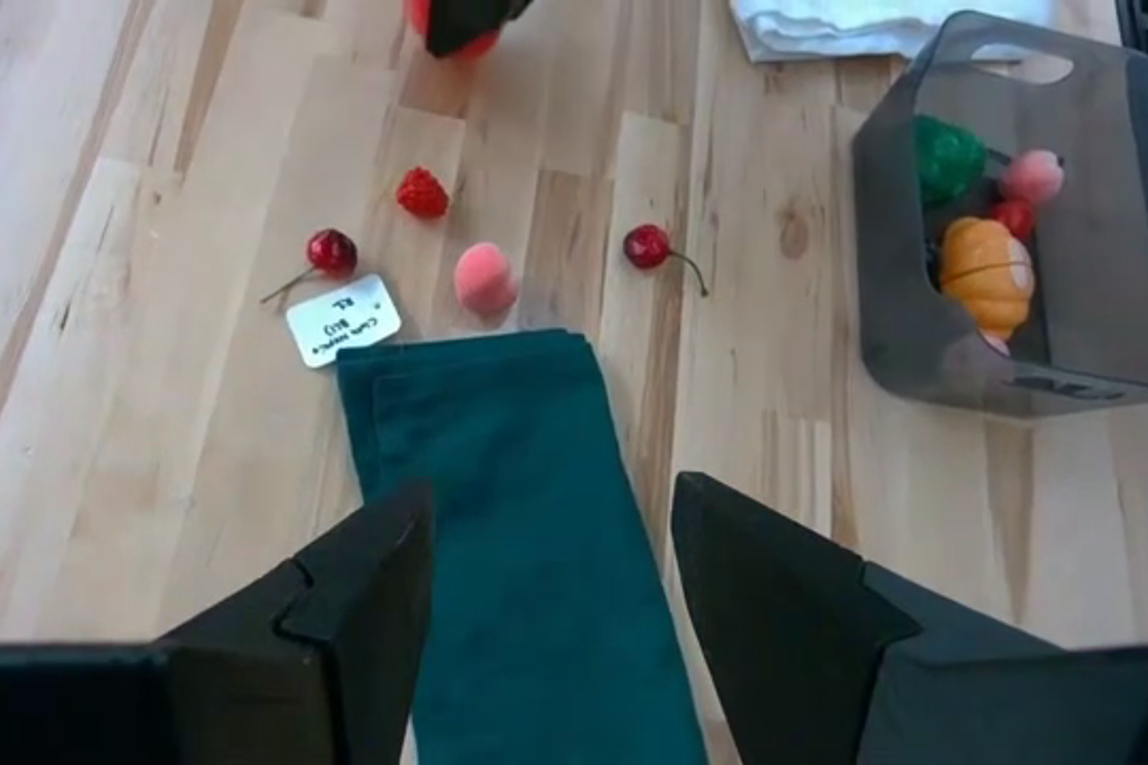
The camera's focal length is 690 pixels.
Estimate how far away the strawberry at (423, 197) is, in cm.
33.9
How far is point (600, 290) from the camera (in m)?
0.37
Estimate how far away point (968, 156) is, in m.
0.38
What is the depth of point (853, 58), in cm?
44.8
